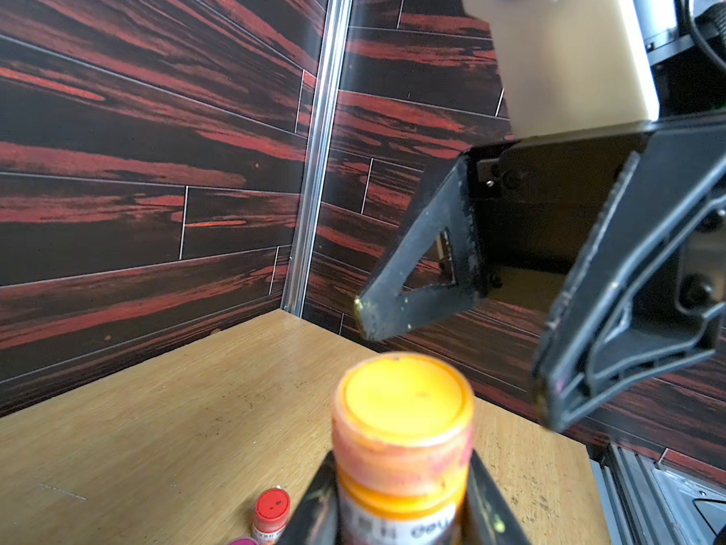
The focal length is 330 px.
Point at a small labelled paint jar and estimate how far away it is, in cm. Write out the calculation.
Position in the image: (404, 398)
Opposite edges: (335, 458), (469, 458)
Size in pixels = 469 - 335 = 134 px
Physical size ≈ 2.8 cm
Depth = focal length * physical size / size in pixels = 330 * 2.8 / 134 = 6.9 cm
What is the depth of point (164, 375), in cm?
48.3
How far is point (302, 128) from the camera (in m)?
0.66
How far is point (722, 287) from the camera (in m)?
0.09
